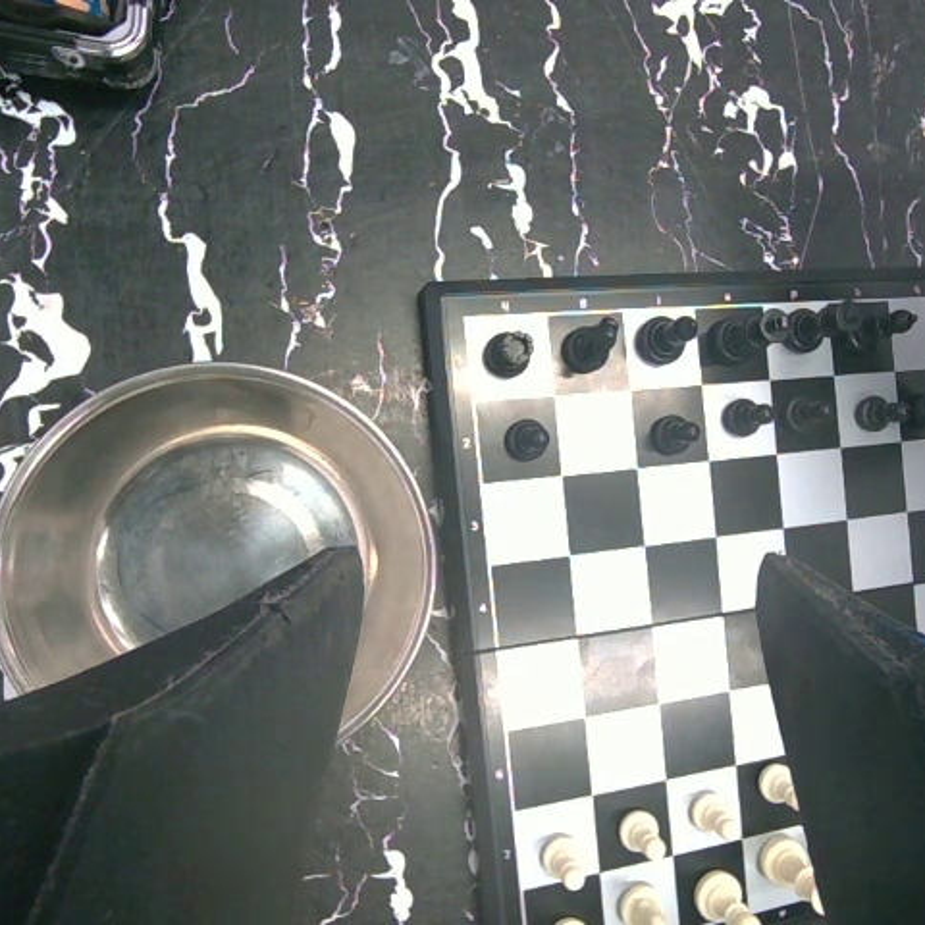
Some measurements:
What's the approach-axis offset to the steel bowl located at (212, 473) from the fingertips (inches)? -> 4.3 inches
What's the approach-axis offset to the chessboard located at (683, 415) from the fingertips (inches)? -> 6.1 inches
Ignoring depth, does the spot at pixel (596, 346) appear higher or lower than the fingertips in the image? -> higher
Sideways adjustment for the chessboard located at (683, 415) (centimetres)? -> right 4.9 centimetres
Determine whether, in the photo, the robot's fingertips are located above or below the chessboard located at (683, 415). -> below
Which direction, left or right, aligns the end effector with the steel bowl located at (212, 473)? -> left
